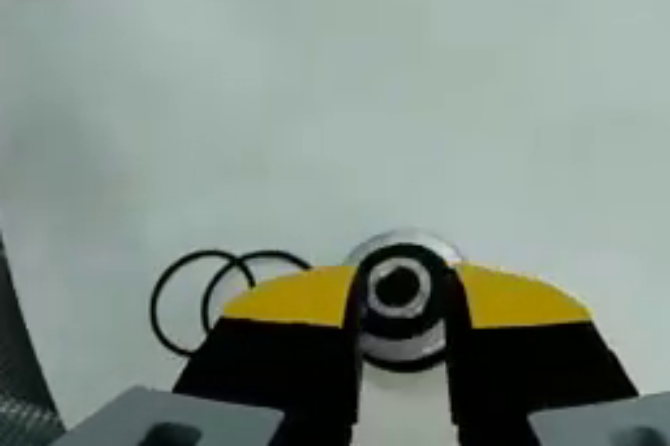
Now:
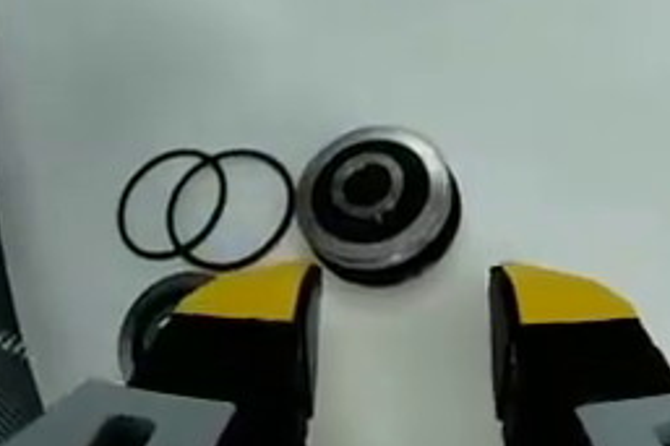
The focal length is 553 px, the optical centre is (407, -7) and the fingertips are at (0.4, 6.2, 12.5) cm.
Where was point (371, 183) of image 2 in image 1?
[401, 285]
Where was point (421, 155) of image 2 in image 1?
[441, 255]
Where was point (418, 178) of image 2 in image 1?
[442, 277]
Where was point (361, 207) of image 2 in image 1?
[393, 307]
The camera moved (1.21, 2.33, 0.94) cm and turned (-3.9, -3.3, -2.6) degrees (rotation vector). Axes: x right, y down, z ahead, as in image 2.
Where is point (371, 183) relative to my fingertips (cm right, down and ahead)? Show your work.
Same point in image 1: (401, 285)
Lens distortion: too large to triangulate
Estimated depth ≈ 13.7 cm
Right of the camera ≈ -0.9 cm
Down from the camera ≈ 4.9 cm
Offset = (right, down, depth) − fingertips = (-0.9, 4.9, 13.7) − (0.4, 6.2, 12.5) = (-1.3, -1.3, 1.2) cm
Would the fingertips close on that exact spot? maybe
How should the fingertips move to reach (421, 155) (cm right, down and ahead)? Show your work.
Same point in image 1: (441, 255)
Lens distortion: too large to triangulate
Estimated depth ≈ 14.1 cm
Right of the camera ≈ 0.3 cm
Down from the camera ≈ 4.3 cm
Offset = (right, down, depth) − fingertips = (0.3, 4.3, 14.1) − (0.4, 6.2, 12.5) = (-0.1, -1.9, 1.6) cm
Would the fingertips close on that exact spot? no
